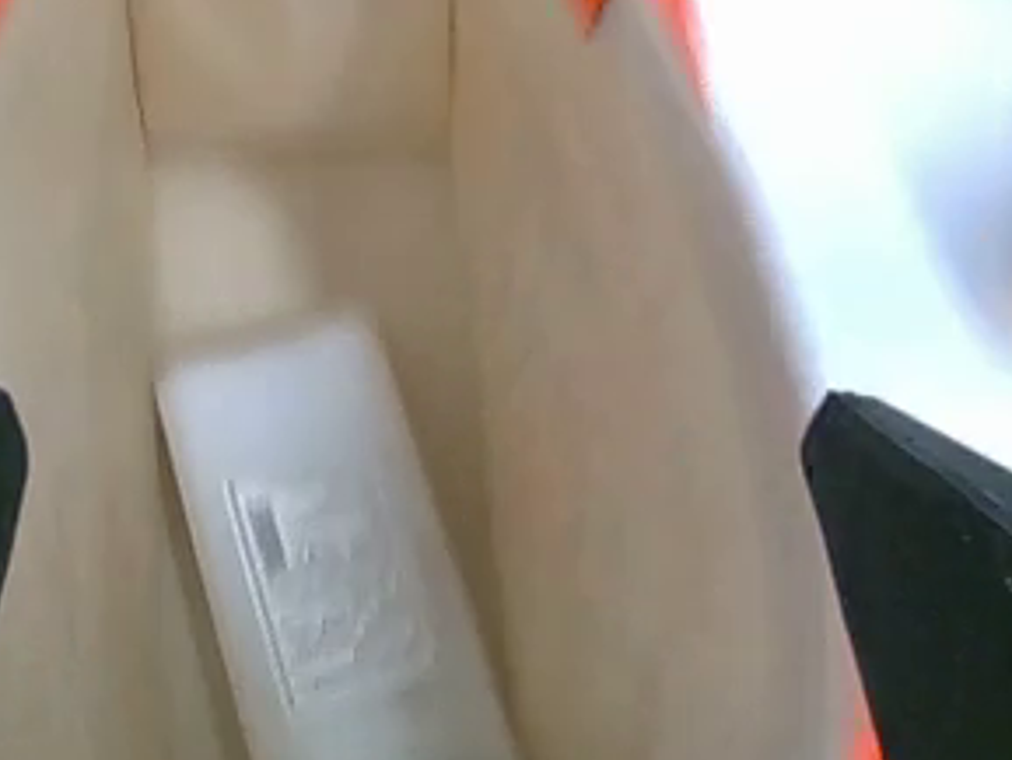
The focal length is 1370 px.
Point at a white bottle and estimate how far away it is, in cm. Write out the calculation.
Position in the image: (376, 730)
Opposite edges: (224, 659), (463, 591)
Size in pixels = √((463 - 224)² + (659 - 591)²) = 248 px
True size ≈ 7.6 cm
Depth = focal length × true size / size in pixels = 1370 × 7.6 / 248 = 42.0 cm
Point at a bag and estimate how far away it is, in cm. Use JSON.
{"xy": [281, 64], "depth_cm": 42.2}
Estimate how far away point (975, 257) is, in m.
0.526
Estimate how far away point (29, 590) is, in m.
0.292
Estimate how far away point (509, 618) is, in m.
0.445
